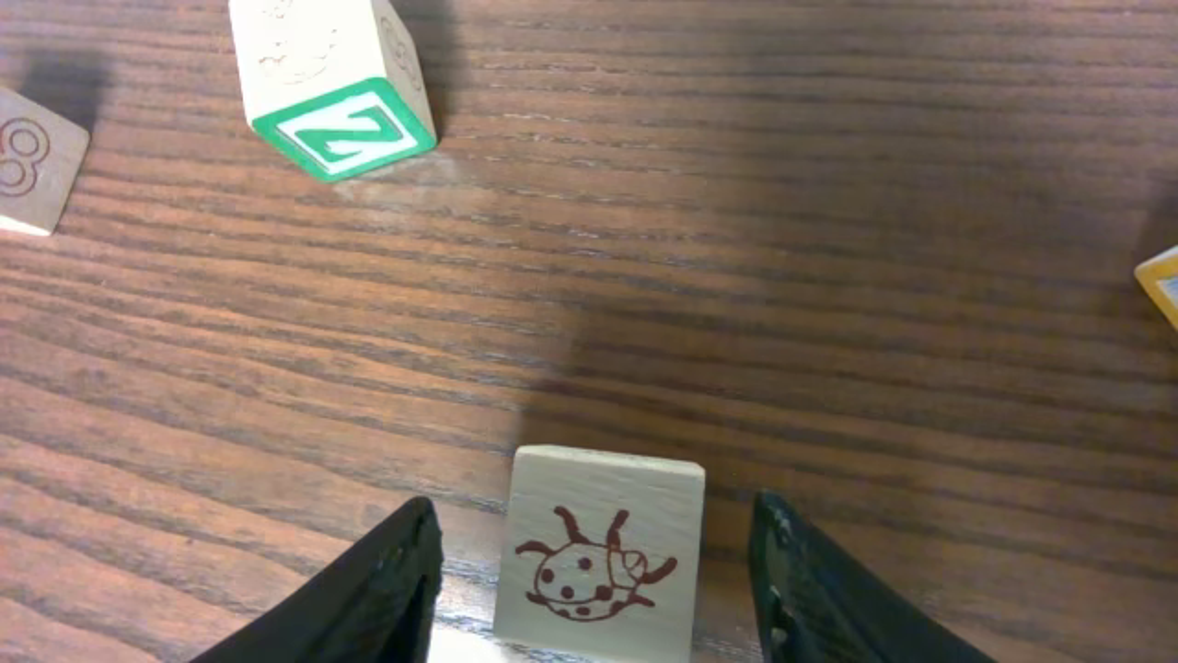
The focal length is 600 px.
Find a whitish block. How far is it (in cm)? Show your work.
Pixel: (599, 571)
Edge pixels: (506, 544), (697, 566)
Size in pixels = √((697 − 506)² + (566 − 544)²) = 192 px
Actual size ≈ 2.9 cm
Depth = focal length × actual size / size in pixels = 600 × 2.9 / 192 = 9.1 cm
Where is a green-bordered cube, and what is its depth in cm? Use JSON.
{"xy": [334, 89], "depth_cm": 11.4}
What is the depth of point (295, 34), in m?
0.116
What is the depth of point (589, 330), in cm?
13.0
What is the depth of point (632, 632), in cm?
8.7
